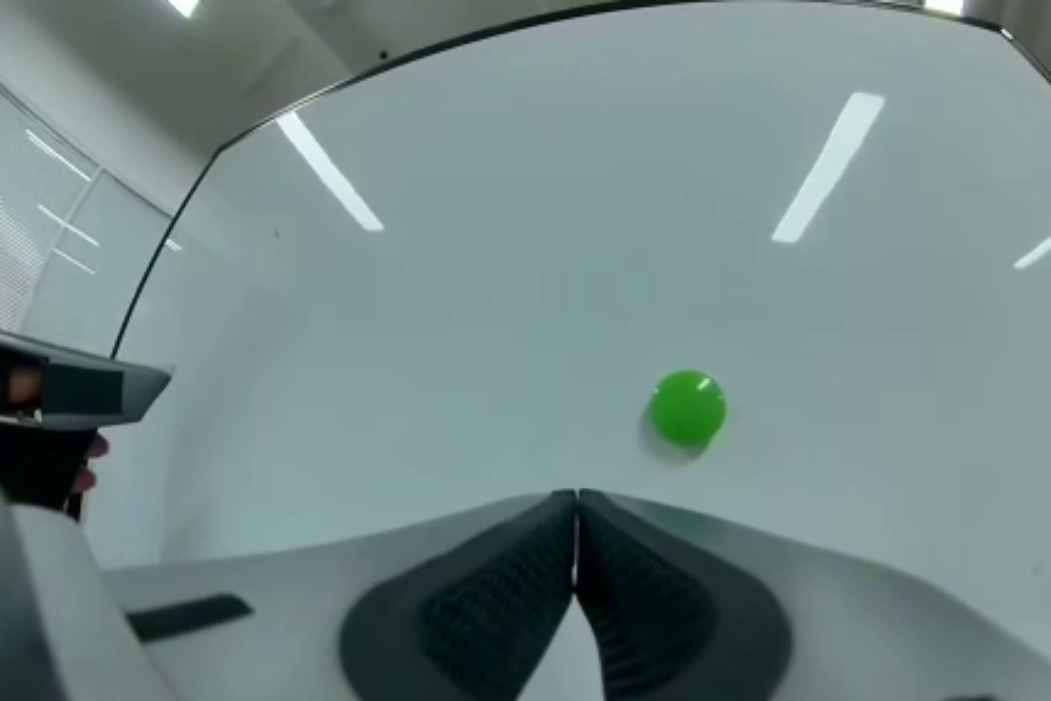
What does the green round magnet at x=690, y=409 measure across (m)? 0.031 metres.
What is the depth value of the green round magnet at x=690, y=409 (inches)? 5.7 inches.
